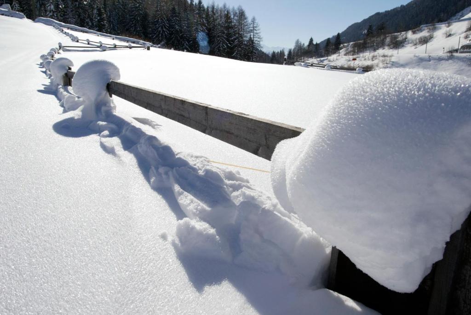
how far apart the surface at (226, 223) and the mounded snow pile @ (95, 86) 3.18m
Let me know whether the mounded snow pile @ (95, 86) is farther from the camera than 2m. Return a boolean. true
I'd like to know the distance between the surface at (364, 152) and the surface at (401, 84). 0.37m
Tell me how far into the scene the surface at (226, 223) sits, measured from the camera. 2.23m
how far past the surface at (401, 84) is the surface at (78, 268), depth-wise 0.44m
